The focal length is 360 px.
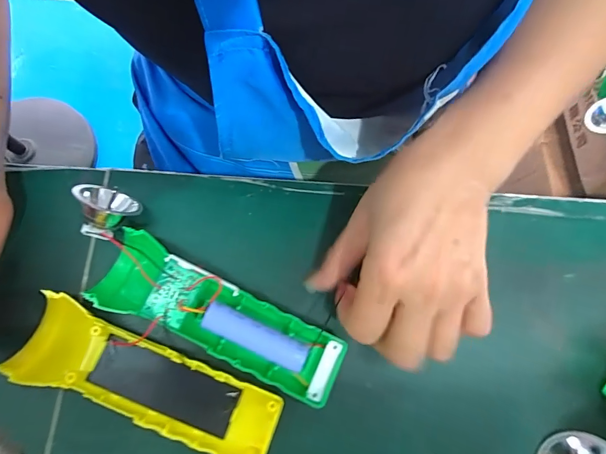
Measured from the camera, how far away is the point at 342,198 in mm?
280

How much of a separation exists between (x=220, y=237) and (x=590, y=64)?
26.4cm

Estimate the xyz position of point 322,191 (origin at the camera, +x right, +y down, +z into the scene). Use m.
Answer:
(0.014, -0.027, 0.276)

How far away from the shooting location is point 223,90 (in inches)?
6.83

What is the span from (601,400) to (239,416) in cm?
22.9

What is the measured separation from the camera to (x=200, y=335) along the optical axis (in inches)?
8.88

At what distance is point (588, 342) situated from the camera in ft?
0.868

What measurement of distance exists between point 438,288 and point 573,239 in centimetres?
15.7

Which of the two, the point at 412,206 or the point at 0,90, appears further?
the point at 0,90

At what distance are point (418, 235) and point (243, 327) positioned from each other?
0.370ft

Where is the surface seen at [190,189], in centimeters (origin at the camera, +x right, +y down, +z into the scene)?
(-8.5, -2.8, 27.0)

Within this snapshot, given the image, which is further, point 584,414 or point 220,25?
point 584,414

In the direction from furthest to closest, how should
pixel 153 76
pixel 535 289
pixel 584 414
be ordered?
pixel 153 76 > pixel 535 289 > pixel 584 414

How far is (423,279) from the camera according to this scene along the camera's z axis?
198 millimetres

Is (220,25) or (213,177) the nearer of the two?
(220,25)

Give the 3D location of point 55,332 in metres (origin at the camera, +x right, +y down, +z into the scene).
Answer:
(-0.160, 0.068, 0.227)

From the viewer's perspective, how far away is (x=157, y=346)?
21.9cm

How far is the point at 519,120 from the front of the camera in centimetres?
21.4

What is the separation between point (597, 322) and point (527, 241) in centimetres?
6.8

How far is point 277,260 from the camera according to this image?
286mm

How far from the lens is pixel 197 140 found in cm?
33.1

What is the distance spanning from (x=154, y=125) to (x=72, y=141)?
3.005 ft

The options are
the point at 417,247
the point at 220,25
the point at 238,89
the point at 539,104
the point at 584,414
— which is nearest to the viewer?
the point at 220,25
